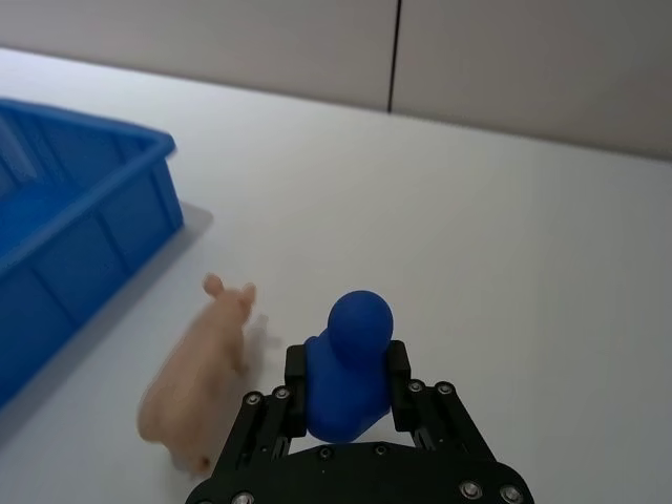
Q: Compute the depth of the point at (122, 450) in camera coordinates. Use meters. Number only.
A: 0.200
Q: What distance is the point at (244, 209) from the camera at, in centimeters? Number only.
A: 33.5
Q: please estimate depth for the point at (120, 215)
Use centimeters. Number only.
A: 25.3
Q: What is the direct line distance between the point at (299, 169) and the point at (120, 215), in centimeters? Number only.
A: 16.8
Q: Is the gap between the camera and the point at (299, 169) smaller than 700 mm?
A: Yes
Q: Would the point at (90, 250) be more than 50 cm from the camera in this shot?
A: No
